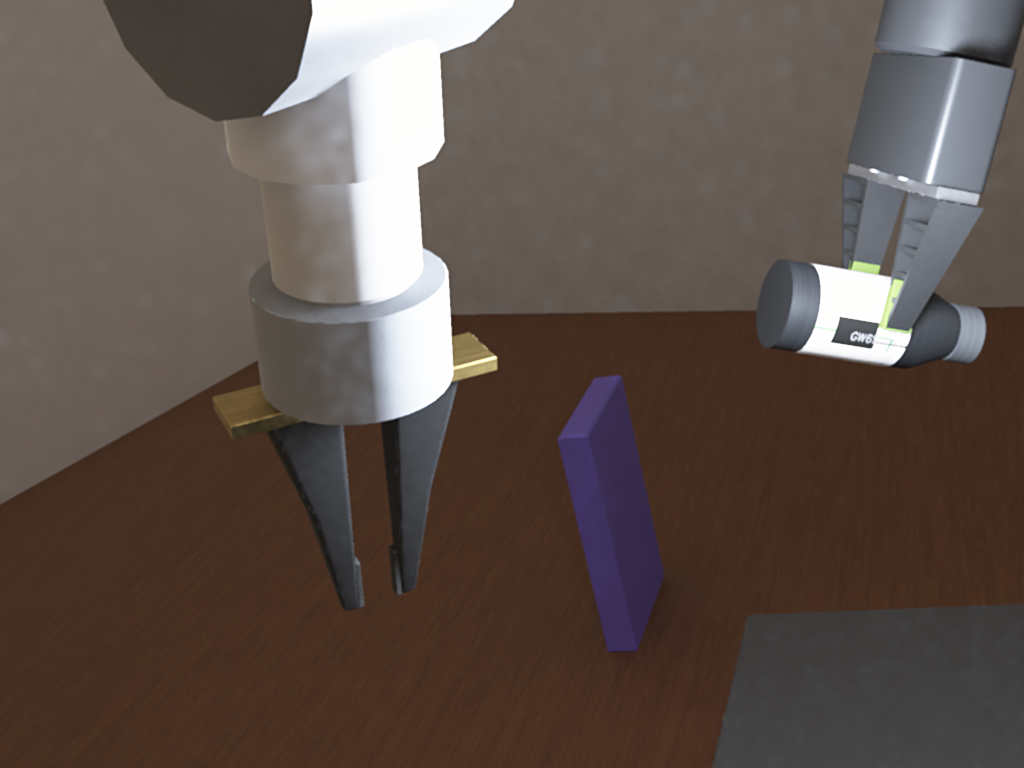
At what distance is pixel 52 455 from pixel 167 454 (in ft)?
1.14

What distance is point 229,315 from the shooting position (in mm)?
4207

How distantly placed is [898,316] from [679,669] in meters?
1.54

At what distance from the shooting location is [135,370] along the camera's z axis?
154.30 inches

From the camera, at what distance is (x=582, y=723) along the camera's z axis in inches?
79.47

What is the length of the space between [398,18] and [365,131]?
0.04 meters

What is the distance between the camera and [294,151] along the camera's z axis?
40.6cm

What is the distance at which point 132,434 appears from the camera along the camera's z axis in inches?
152.63

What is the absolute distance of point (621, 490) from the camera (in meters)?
2.18

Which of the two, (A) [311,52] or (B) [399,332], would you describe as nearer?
(A) [311,52]

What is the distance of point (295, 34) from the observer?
14.12 inches

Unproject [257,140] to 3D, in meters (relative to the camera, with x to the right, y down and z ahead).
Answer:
(-0.080, -0.076, 0.409)

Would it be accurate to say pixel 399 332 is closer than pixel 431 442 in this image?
Yes

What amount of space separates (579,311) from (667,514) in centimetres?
145.9

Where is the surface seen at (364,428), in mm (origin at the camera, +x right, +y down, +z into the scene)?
(-391, 118, 3468)

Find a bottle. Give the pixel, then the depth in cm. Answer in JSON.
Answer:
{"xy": [853, 319], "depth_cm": 64.5}

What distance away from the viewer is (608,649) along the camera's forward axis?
218.2 centimetres

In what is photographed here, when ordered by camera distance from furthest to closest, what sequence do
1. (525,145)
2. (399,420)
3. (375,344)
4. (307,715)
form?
(525,145) → (307,715) → (399,420) → (375,344)
